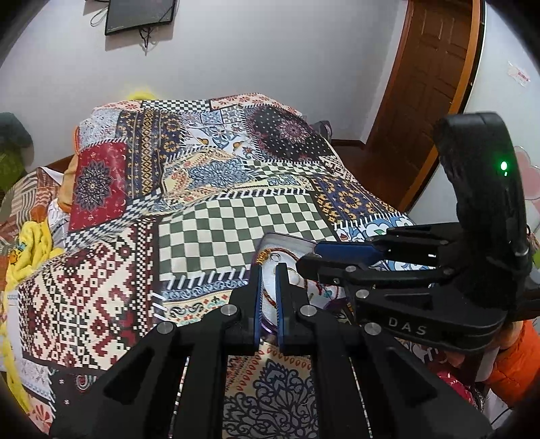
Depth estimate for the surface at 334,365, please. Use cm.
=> Seen from the camera, the surface at 334,365 lies at a depth of 4.9 centimetres.
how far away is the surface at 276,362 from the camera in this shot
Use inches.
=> In camera coordinates, the surface at 276,362 has a depth of 5.3 inches.
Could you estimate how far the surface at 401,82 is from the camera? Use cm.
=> The z-distance from the camera to the surface at 401,82 is 130.0 centimetres.
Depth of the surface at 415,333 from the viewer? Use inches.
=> In camera coordinates, the surface at 415,333 has a depth of 2.6 inches.
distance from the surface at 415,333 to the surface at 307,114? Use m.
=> Straight-line distance, the surface at 415,333 to the surface at 307,114: 1.748 metres.
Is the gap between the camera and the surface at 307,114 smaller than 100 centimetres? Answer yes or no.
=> no
